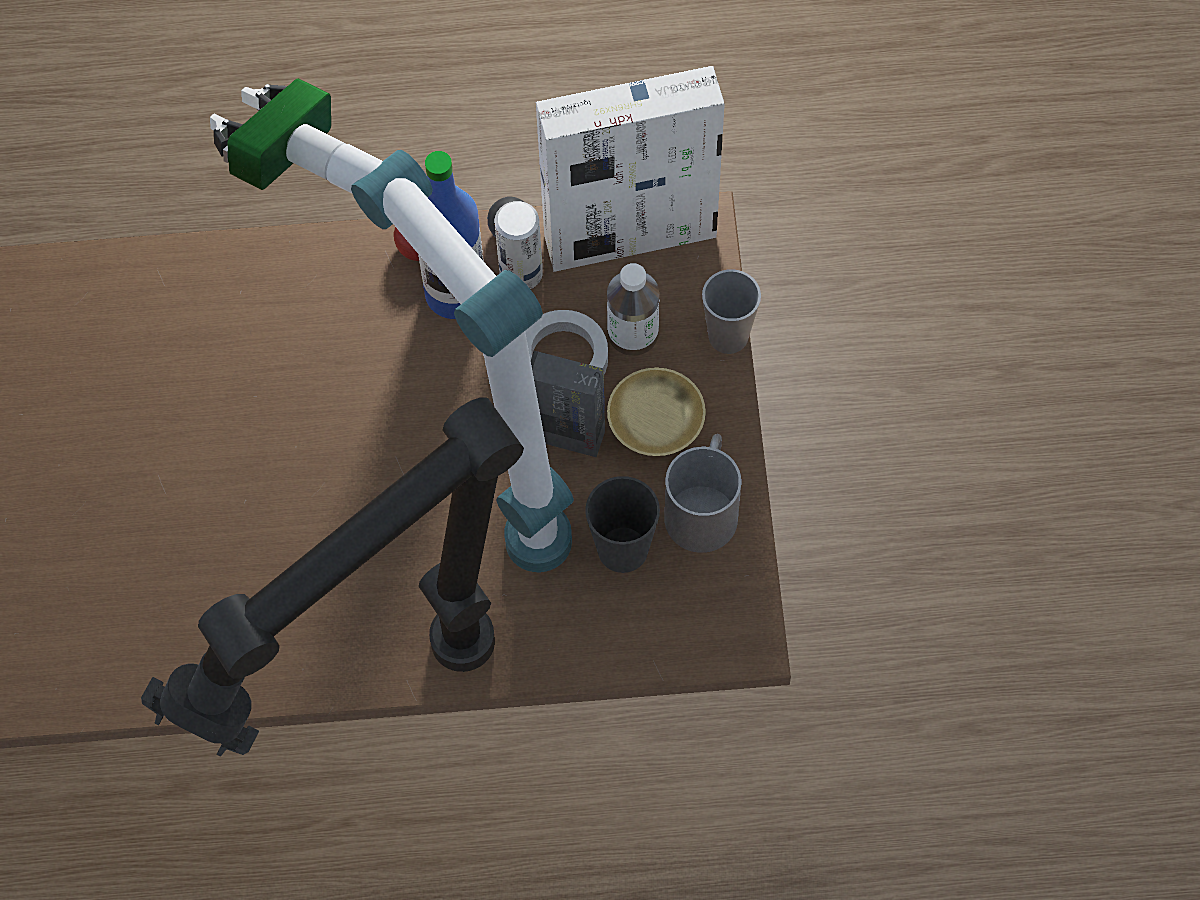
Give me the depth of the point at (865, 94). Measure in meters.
Roughly 4.00 m
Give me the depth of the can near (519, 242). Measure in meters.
Roughly 2.94 m
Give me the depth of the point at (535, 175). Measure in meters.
Roughly 3.94 m
